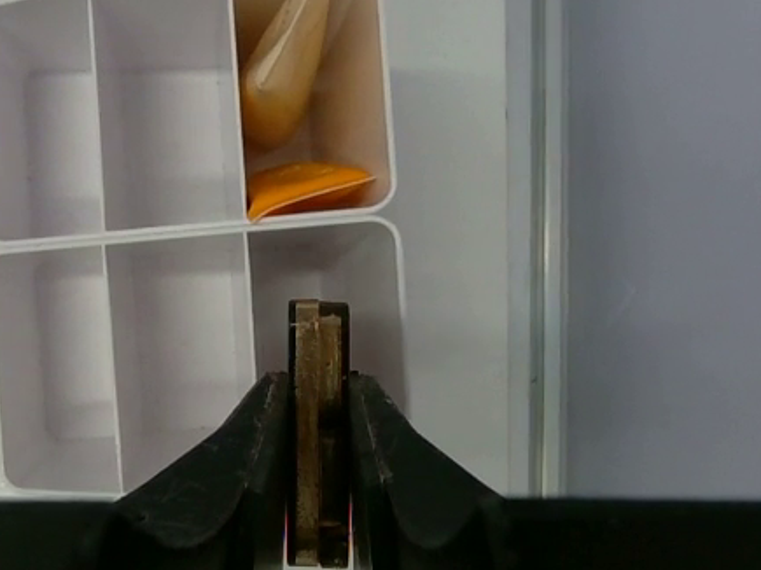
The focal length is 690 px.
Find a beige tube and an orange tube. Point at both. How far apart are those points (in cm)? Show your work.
Beige tube: pixel (289, 39), depth: about 22.5 cm
Orange tube: pixel (310, 189), depth: about 23.8 cm
Offset in the image plane: about 4.8 cm
Depth offset = 23.8 - 22.5 = 1.3 cm
Total distance = sqrt(offset in the image plane^2 + depth offset^2) = sqrt(4.8^2 + 1.3^2) = 5.0 cm
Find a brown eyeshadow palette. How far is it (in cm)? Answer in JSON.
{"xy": [319, 355], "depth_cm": 13.1}
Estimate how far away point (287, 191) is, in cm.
23.9
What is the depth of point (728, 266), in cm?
30.7
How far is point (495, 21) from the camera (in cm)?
37.1
